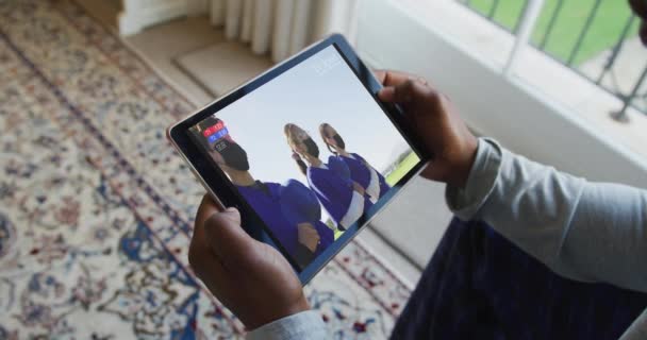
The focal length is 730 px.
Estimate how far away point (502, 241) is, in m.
0.745
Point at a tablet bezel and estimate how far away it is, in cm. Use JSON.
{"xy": [229, 189], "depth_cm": 64.8}
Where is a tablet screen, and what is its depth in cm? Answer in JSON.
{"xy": [308, 154], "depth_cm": 69.9}
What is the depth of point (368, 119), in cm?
74.9
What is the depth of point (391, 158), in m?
0.744
